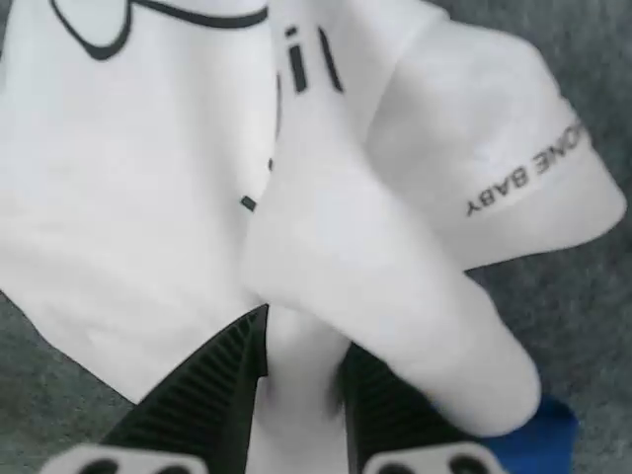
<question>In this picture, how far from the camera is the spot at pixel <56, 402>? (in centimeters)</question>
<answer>20.7 centimeters</answer>
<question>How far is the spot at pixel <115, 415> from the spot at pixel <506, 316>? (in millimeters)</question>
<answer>183 millimeters</answer>
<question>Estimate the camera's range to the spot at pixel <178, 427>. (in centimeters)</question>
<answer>9.5 centimeters</answer>
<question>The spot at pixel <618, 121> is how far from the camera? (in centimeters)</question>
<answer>15.1 centimeters</answer>
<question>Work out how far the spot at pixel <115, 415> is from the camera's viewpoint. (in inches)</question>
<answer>8.3 inches</answer>
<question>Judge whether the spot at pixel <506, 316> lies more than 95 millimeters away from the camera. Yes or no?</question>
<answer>yes</answer>
